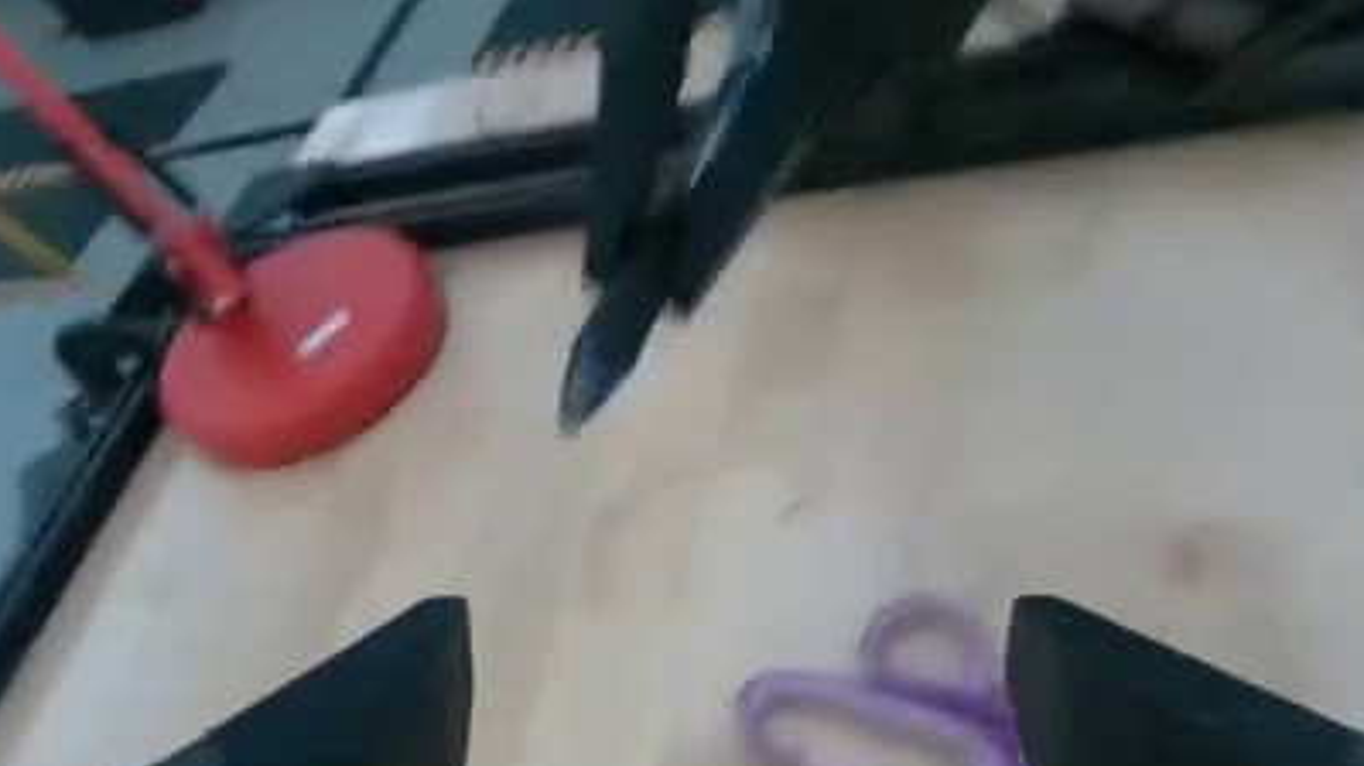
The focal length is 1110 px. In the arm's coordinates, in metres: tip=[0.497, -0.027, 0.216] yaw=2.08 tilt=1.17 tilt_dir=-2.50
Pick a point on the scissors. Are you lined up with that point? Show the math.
Scissors: pixel (952, 716)
Spot straight below the gripper: below the image
Offset right in the image ≈ 0.020 m
Offset up in the image ≈ 0.117 m
Image right, in the arm's axes = (cos(yaw), sin(yaw)) = (cos(2.08), sin(2.08)) = (-0.487, 0.873)
Image up, in the arm's axes = (-sin(yaw), cos(yaw)) = (-0.873, -0.487)
Move = offset right * image right + offset up * image up = 0.020 * (-0.487, 0.873) + 0.117 * (-0.873, -0.487) = (-0.112, -0.040) m
Target = tip + move = (0.497, -0.027) + (-0.112, -0.040) = (0.385, -0.067) m
Length of the move = sqrt((-0.112)^2 + (-0.040)^2) = 0.119 m
Lined up (within 0.02 m)? 0.119 >= 0.02, so no
